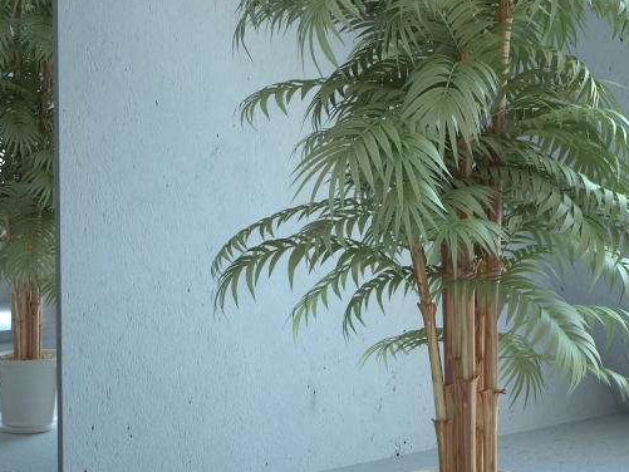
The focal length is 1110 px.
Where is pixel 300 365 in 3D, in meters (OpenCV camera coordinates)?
(-0.04, 0.38, 3.30)

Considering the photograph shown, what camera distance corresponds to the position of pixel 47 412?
2825 mm

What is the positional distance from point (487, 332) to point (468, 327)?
5cm

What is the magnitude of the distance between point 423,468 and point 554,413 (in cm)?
176

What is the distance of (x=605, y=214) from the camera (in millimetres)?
1991

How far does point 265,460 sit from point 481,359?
3.83ft

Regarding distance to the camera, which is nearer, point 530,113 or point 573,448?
point 530,113

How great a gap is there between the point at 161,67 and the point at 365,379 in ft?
3.83

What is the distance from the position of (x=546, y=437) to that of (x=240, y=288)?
4.21ft

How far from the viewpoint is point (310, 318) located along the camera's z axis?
10.9 feet

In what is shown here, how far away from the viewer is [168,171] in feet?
9.86

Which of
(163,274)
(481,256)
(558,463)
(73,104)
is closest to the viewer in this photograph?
(481,256)

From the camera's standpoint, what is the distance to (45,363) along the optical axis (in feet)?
9.24

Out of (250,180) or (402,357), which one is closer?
(250,180)

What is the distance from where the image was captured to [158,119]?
2.98 metres

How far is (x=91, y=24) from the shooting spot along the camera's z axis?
2.85 meters

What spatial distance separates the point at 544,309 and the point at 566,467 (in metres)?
1.55

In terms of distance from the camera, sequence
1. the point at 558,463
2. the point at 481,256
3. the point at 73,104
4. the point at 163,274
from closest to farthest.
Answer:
the point at 481,256
the point at 73,104
the point at 163,274
the point at 558,463

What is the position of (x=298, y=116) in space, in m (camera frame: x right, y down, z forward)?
(-0.05, -0.35, 3.27)

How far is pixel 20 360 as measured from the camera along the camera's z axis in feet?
9.11

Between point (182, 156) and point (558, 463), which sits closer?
point (182, 156)

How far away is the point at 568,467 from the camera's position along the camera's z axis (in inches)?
134

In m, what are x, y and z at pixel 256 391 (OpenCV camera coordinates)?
(-0.17, 0.44, 3.21)
